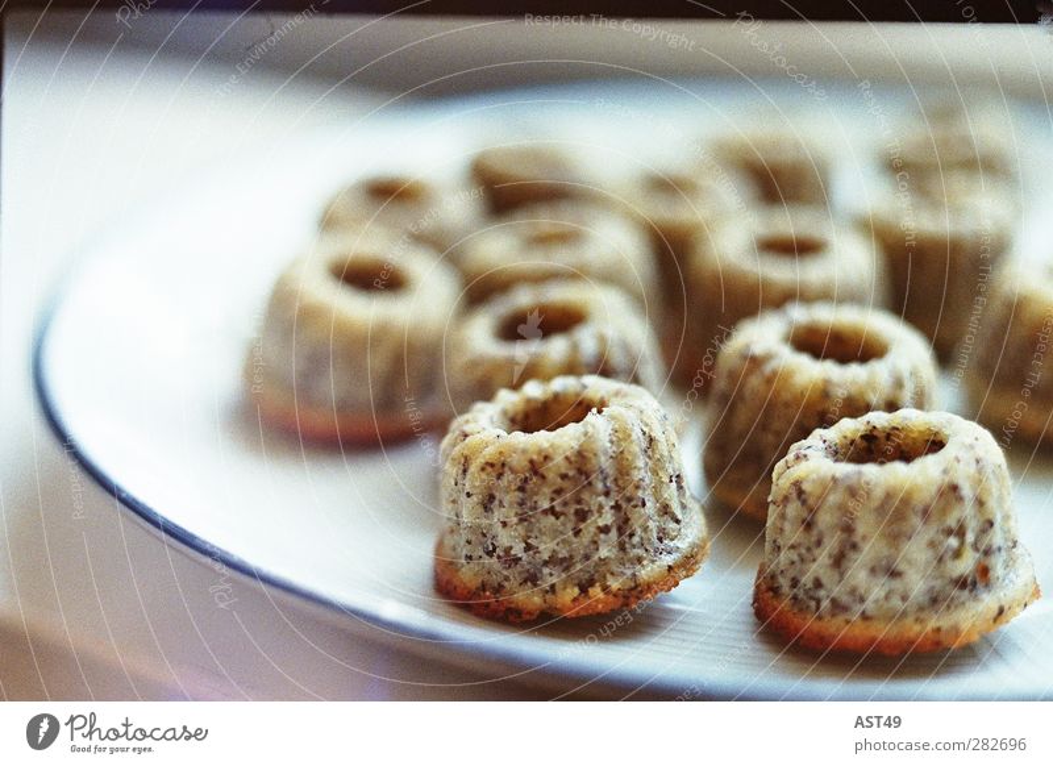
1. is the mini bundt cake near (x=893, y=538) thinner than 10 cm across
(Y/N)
Y
